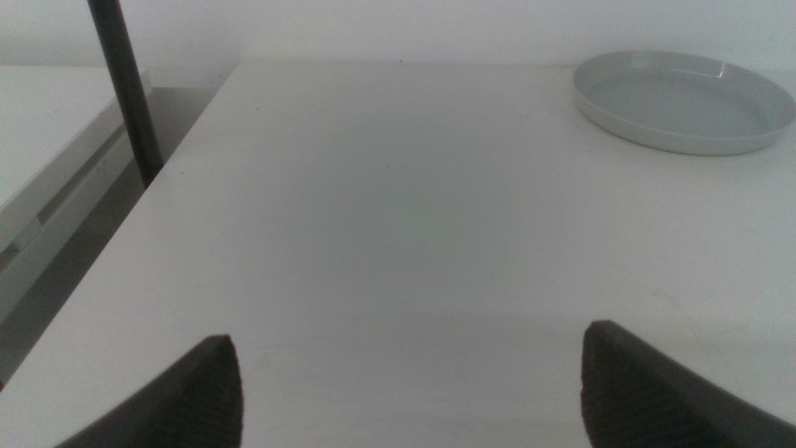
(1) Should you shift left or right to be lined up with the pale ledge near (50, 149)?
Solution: left
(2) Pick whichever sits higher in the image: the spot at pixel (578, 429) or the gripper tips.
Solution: The gripper tips.
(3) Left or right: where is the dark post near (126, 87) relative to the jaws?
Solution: left
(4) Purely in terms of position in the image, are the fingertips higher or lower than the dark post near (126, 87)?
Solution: Lower.
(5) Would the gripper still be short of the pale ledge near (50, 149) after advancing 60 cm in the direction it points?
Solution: No.
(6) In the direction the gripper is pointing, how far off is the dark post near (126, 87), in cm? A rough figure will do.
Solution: 30
